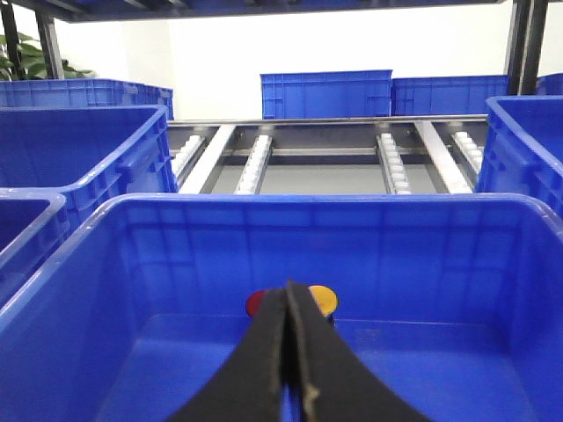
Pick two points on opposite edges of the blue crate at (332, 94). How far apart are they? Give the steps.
Actual size ≈ 43.1 cm
Edges: (262, 97), (390, 93)
Size in pixels = sqrt((390 - 262)^2 + (97 - 93)^2) = 128 px
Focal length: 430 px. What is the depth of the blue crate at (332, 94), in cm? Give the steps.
Distance = focal length * actual size / size in pixels = 430 * 43.1 / 128 = 144.8 cm
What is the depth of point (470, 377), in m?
0.431
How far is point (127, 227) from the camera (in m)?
0.464
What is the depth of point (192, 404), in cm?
6.6
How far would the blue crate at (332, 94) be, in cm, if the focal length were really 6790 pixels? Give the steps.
Distance = focal length * actual size / size in pixels = 6790 * 43.1 / 128 = 2286.3 cm
